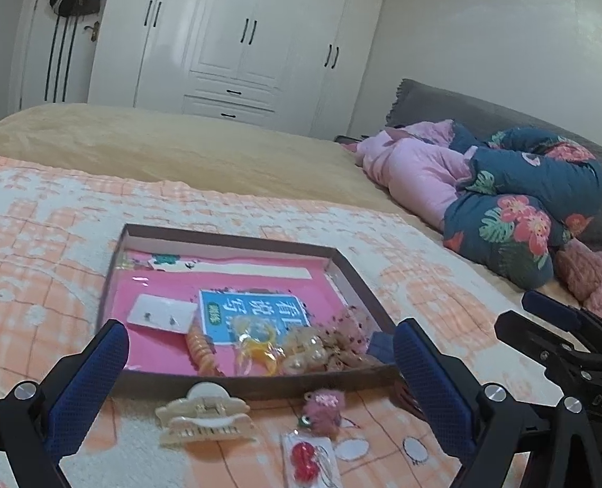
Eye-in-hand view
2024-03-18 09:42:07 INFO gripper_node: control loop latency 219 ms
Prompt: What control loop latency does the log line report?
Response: 219 ms

Prompt: Is the shallow brown box at (x=229, y=242) nearer than 20 centimetres to the camera or not? True or false?
Response: false

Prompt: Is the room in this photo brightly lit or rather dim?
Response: The room is rather dim, with soft, muted light.

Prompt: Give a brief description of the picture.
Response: A shallow box of small accessories sits on a patterned bedsheet between gripper fingers, with bunched bedding and white cupboards behind.

Prompt: Compare the depth of the surface at (x=327, y=157) and the point at (x=161, y=316); which is closer to the camera?
Response: It's the point at (x=161, y=316).

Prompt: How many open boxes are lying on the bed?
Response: There is one open box on the bed.

Prompt: Please tell me the depth of the point at (x=248, y=309) as seen from the camera.
Response: Maybe 35.9 centimetres.

